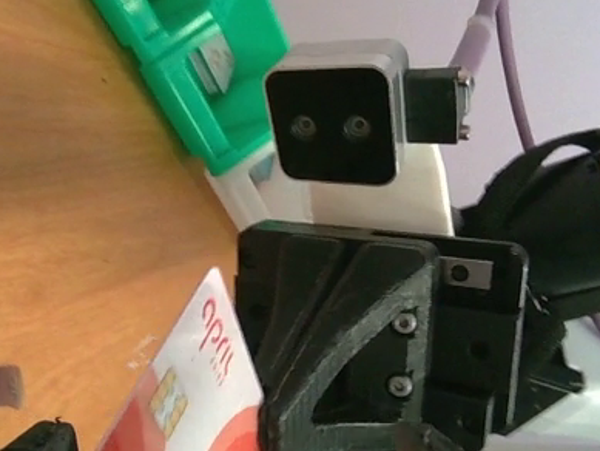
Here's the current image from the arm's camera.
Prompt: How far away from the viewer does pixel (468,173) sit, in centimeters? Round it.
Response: 75 cm

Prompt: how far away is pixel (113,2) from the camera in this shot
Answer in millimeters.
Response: 431 mm

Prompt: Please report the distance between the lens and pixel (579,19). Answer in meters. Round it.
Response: 0.70 m

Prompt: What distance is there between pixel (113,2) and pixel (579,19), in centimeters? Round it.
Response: 51 cm

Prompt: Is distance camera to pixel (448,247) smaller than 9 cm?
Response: nope

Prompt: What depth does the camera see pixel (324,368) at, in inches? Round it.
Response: 6 in

